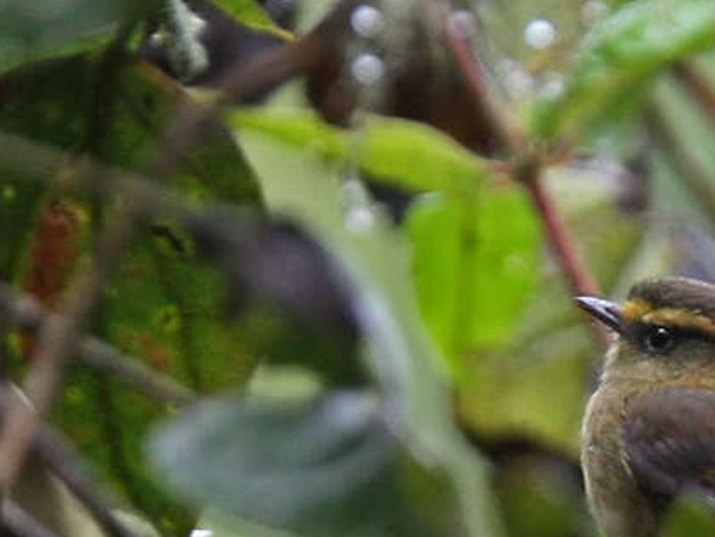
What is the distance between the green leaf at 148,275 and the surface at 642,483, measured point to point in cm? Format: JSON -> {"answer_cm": 36.4}
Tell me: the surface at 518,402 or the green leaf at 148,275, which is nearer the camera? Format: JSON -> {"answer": "green leaf at 148,275"}
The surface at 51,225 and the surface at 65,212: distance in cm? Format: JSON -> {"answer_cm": 0.4}
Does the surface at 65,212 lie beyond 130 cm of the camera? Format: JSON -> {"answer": false}
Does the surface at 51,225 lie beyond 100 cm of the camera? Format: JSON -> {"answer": false}
